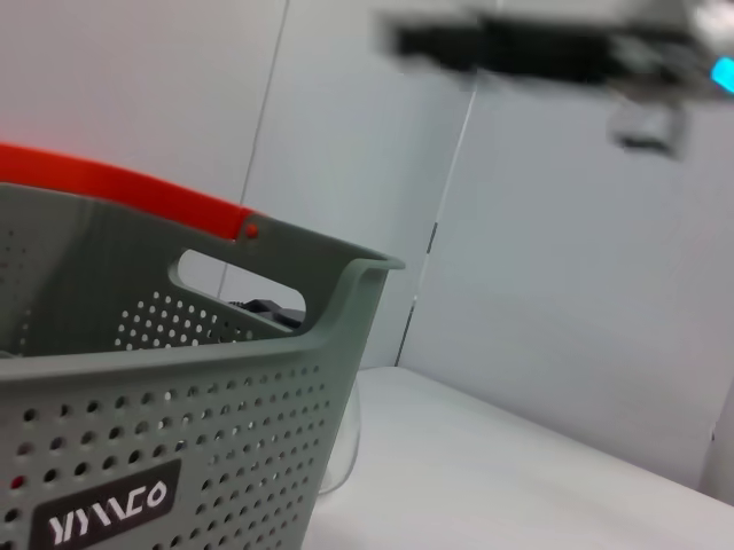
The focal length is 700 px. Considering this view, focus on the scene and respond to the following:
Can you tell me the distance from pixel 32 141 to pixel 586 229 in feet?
2.10

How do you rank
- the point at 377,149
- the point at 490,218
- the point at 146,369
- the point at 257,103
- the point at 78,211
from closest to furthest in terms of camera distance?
the point at 146,369, the point at 78,211, the point at 257,103, the point at 377,149, the point at 490,218

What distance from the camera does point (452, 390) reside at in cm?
92.5

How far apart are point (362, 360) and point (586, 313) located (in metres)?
0.28

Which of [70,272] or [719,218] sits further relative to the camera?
[719,218]

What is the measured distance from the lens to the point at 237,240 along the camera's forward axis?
450 millimetres

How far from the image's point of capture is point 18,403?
7.58 inches

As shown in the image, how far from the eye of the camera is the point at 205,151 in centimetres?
57.4

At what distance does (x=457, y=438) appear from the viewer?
73.9cm

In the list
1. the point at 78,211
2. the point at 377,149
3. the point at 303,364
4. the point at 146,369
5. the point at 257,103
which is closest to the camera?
the point at 146,369

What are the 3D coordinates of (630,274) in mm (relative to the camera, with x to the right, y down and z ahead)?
(324, -6, 844)

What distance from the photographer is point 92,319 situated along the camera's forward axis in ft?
1.59

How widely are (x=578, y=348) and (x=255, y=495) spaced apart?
25.39 inches

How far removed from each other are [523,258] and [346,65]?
14.03 inches

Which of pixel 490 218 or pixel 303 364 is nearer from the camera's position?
pixel 303 364

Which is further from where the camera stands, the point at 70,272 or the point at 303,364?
the point at 70,272

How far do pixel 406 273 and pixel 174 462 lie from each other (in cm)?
68.9

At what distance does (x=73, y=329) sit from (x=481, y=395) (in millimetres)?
579

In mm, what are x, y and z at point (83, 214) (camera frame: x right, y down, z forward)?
(-187, -44, 477)

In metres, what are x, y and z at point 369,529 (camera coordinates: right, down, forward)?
(0.007, 0.175, 0.491)

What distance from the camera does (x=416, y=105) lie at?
0.82 metres

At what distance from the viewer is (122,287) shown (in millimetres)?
483

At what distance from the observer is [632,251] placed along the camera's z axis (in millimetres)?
844
